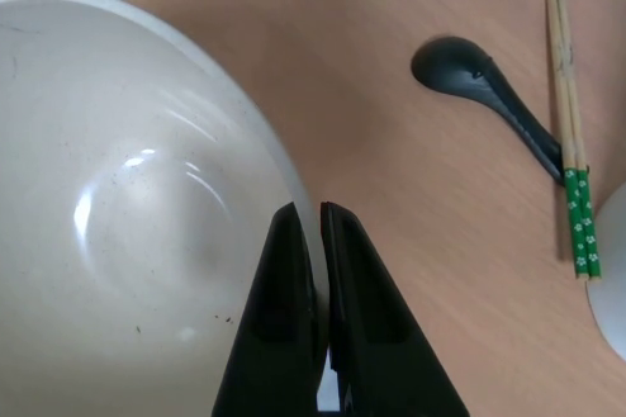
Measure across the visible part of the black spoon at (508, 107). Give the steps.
Physical size: about 11.1 cm
Opposite edges: (424, 46), (559, 144)
Size in pixels = sqrt((559 - 424)^2 + (144 - 46)^2) = 167 px
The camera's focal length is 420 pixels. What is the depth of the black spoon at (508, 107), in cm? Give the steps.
Distance = focal length * physical size / size in pixels = 420 * 11.1 / 167 = 27.9 cm
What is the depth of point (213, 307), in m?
0.166
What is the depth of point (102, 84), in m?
0.137
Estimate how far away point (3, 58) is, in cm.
12.4
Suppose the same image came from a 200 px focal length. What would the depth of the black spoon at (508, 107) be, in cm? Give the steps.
Distance = focal length * physical size / size in pixels = 200 * 11.1 / 167 = 13.3 cm
